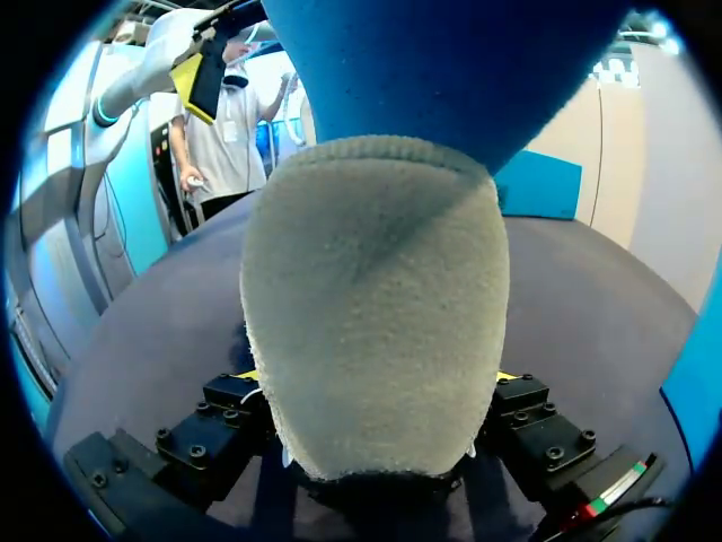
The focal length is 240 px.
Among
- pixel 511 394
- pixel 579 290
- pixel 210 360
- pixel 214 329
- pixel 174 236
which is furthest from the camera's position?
pixel 174 236

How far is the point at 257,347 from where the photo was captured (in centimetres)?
5.4

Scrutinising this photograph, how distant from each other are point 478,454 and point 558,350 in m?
0.128

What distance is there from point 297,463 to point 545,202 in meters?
0.566

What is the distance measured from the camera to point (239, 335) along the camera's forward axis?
0.165 metres

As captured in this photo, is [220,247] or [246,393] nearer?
[246,393]

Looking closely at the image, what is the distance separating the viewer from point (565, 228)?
0.370 metres

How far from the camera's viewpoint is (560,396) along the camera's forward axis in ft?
0.337

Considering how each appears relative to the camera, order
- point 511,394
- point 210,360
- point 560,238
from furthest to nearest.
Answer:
1. point 560,238
2. point 210,360
3. point 511,394

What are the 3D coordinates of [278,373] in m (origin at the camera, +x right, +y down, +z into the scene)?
(-0.024, 0.024, 0.052)

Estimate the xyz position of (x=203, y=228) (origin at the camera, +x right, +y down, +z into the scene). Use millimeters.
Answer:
(-412, -116, 447)

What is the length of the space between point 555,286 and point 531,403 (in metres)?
0.204

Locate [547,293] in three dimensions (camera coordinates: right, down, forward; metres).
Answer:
(0.173, 0.016, 0.196)

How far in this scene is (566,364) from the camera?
0.123 metres

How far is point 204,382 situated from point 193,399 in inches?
0.65

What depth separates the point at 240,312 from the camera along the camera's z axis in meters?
0.190

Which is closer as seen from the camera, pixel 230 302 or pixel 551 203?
pixel 230 302

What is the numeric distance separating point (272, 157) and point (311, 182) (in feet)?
7.083

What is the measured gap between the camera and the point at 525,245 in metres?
0.292

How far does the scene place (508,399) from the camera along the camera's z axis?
0.061 meters

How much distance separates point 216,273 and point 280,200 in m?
0.280

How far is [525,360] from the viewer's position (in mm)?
134

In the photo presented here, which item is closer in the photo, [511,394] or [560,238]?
[511,394]
